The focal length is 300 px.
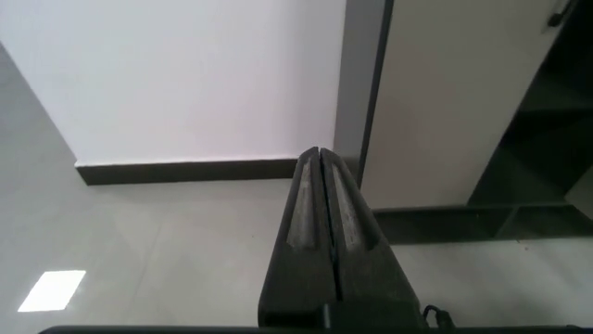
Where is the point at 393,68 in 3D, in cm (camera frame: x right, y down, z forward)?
(12.9, -13.6, 39.8)

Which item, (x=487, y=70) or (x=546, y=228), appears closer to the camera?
(x=487, y=70)

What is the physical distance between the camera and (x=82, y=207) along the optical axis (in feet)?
2.520

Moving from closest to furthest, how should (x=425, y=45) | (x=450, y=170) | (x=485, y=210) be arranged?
(x=425, y=45) < (x=450, y=170) < (x=485, y=210)

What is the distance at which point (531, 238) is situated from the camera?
72.2cm

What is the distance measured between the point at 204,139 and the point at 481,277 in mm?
706

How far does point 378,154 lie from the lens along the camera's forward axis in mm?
493

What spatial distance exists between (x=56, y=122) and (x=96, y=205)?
0.220 metres

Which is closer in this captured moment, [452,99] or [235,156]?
[452,99]

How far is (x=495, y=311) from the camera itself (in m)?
0.592

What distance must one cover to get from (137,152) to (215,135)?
20.7cm

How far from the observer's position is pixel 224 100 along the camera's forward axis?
0.693 m

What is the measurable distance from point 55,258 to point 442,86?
0.828 m

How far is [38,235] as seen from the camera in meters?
0.706

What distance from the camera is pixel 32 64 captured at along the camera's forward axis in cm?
60.8

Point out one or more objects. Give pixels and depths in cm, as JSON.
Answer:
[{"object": "floor", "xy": [139, 260], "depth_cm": 65.7}]

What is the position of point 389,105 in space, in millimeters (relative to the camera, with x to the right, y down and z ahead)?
(135, -95, 435)

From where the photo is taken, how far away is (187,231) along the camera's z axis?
2.347 feet
